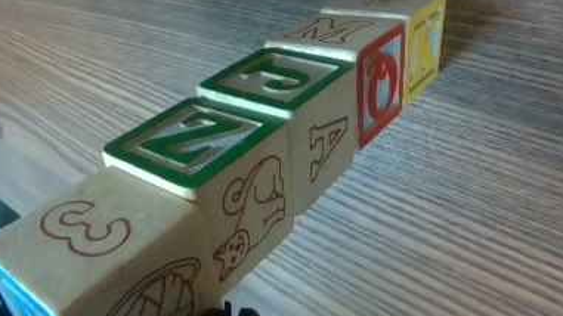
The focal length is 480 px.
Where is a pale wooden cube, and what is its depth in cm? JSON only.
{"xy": [290, 84], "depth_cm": 11.4}
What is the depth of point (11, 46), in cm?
39.5
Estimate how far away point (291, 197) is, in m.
0.112
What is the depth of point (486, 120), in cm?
16.6
